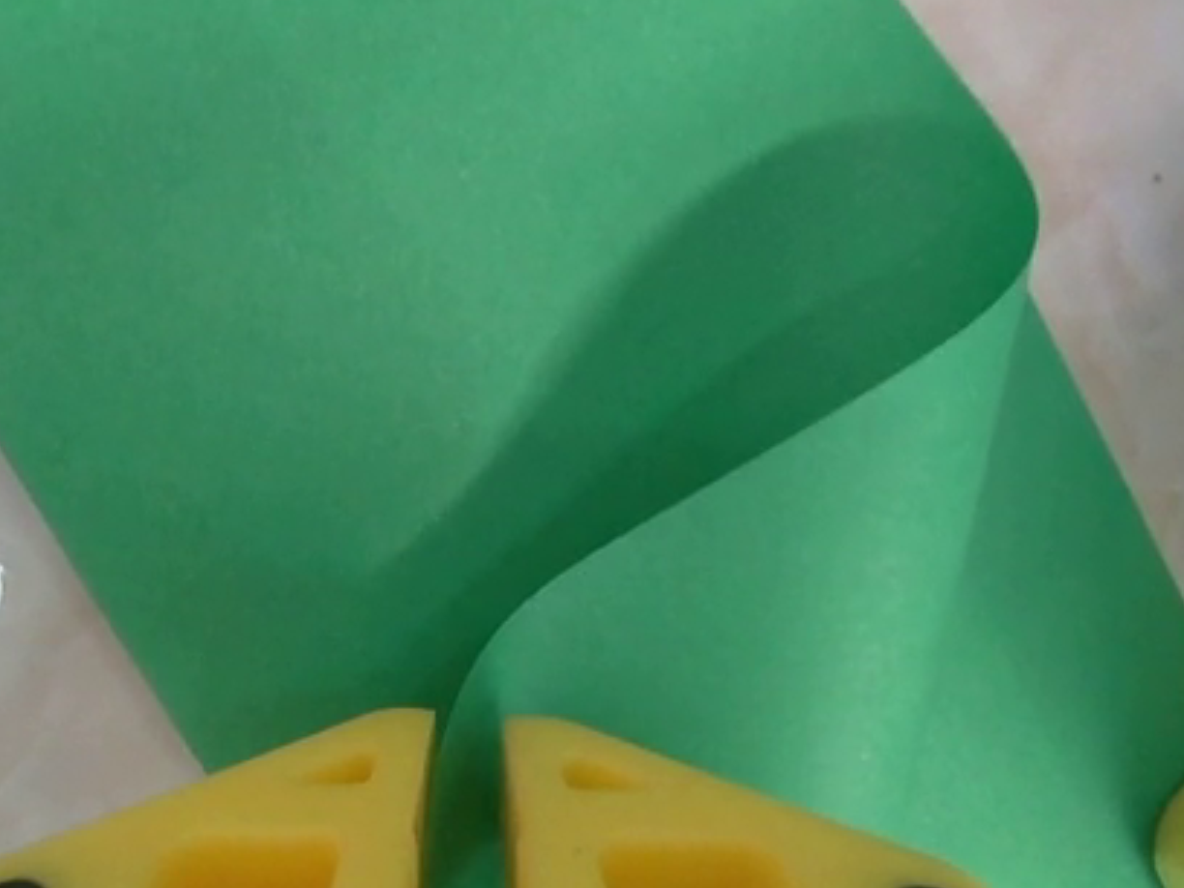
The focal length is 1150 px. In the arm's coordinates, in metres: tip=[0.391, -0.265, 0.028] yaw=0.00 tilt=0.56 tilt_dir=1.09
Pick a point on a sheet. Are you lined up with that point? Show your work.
Sheet: at (251, 82)
Spot straight below the gripper: (456, 750)
Error right in the picture ≈ -0.018 m
Error up in the picture ≈ 0.059 m
Picture right, in the arm's axes = (cos(yaw), sin(yaw)) = (cos(0.00), sin(0.00)) = (1.000, 0.000)
Picture up, in the arm's axes = (-sin(yaw), cos(yaw)) = (0.000, 1.000)
Move = error right · picture right + error up · picture up = -0.018 · (1.000, 0.000) + 0.059 · (0.000, 1.000) = (-0.018, 0.059) m
New position = tip + move = (0.391, -0.265) + (-0.018, 0.059) = (0.373, -0.206) m
Length of the move = √((-0.018)² + 0.059²) = 0.062 m
Lined up (within 0.02 m)? 0.062 ≥ 0.02, so no
